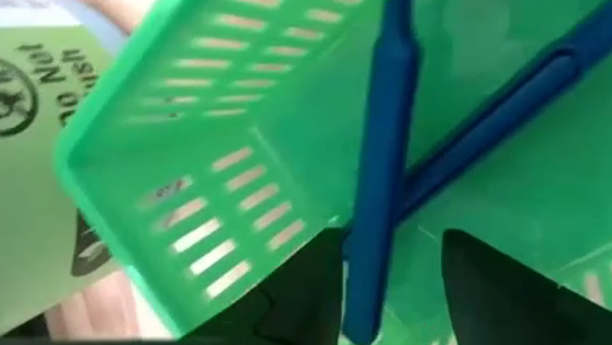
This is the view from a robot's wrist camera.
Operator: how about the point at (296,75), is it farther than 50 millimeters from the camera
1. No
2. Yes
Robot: 2.
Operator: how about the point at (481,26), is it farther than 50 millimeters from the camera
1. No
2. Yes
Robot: 2.
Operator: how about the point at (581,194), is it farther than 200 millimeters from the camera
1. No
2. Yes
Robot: 1.
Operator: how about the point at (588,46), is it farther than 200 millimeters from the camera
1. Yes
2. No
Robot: 2.
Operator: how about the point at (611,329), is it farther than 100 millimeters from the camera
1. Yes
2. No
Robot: 2.
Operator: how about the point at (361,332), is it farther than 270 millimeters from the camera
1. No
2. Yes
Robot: 1.
